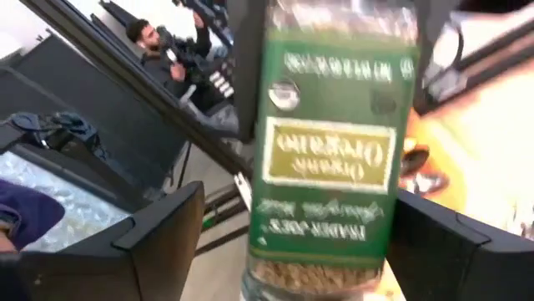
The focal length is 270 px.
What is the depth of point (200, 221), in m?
0.10
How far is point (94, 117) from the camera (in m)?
2.77
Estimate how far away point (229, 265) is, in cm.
181.8
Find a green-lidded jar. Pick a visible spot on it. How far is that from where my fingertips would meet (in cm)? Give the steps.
Where the fingertips would meet: at (292, 195), depth ≈ 10.9 cm
Green-lidded jar: at (340, 51), depth ≈ 7.1 cm
Ahead = object depth - fingertip depth = 7.1 - 10.9 = -3.8 cm
Right of the fingertips ≈ 0.9 cm
Down from the fingertips ≈ -4.4 cm
Total distance = sqrt(ahead^2 + right^2 + down^2) = sqrt((-3.8)^2 + 0.9^2 + (-4.4)^2) = 5.9 cm
